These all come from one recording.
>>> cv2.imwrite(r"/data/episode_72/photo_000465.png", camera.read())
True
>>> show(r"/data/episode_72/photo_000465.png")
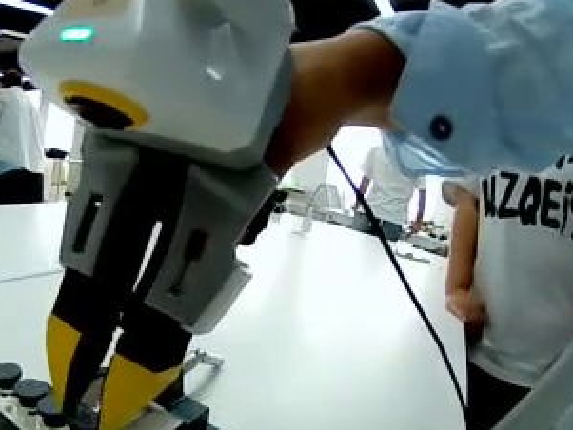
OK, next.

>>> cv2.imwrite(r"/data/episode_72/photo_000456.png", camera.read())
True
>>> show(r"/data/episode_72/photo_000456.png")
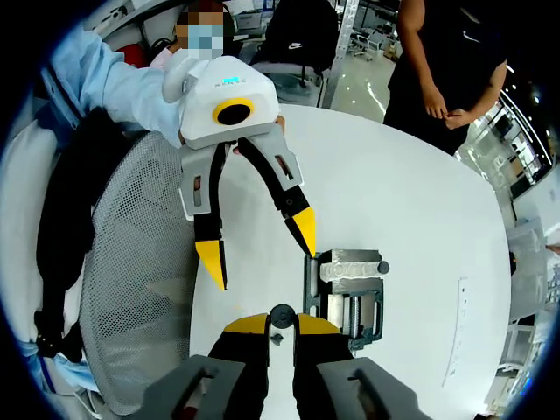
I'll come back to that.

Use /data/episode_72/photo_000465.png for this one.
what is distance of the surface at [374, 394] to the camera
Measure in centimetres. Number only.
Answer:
38.1
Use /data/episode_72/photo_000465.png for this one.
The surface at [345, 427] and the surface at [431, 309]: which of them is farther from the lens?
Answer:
surface at [431, 309]
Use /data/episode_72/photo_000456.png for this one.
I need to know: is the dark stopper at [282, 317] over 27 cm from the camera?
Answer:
No.
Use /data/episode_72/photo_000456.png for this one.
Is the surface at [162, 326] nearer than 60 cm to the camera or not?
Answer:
Yes.
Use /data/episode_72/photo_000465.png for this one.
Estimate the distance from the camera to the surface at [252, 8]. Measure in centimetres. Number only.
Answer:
10.2
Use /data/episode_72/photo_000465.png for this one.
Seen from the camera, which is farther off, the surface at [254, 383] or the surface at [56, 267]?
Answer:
surface at [56, 267]
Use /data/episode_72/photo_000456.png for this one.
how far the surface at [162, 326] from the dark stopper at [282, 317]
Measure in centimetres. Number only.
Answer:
29.7
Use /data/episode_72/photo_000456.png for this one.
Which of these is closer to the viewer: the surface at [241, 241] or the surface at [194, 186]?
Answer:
surface at [194, 186]
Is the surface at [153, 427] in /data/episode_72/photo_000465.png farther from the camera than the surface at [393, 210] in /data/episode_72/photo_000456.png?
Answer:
No.
